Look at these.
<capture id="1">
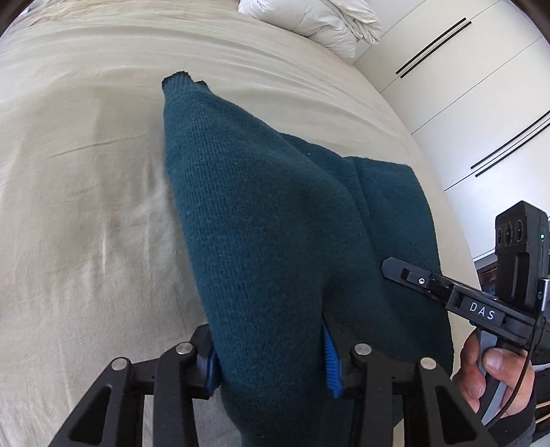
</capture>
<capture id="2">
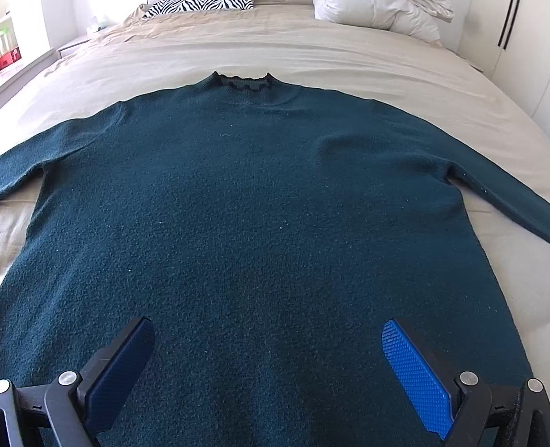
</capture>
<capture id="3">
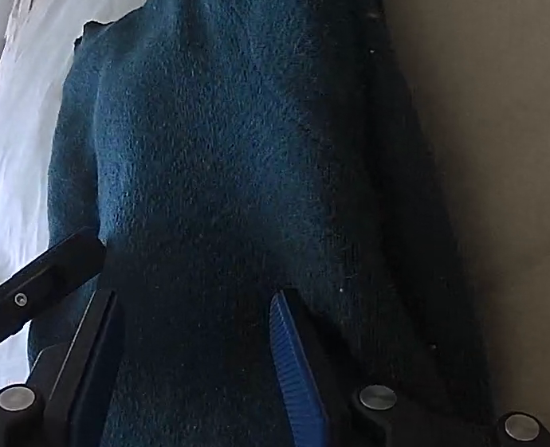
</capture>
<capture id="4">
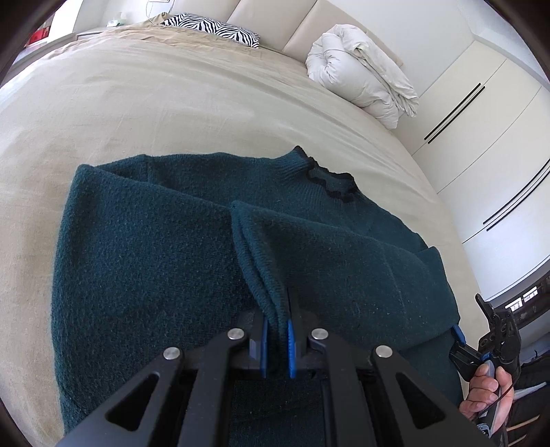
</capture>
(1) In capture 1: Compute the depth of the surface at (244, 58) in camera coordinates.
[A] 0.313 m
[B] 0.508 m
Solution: A
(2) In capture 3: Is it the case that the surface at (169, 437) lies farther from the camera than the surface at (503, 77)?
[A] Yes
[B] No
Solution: A
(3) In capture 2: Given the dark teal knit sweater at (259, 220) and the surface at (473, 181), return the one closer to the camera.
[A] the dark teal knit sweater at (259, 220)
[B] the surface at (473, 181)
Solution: A
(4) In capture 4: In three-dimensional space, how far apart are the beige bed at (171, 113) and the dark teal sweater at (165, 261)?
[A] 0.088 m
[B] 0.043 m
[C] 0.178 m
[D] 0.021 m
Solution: C
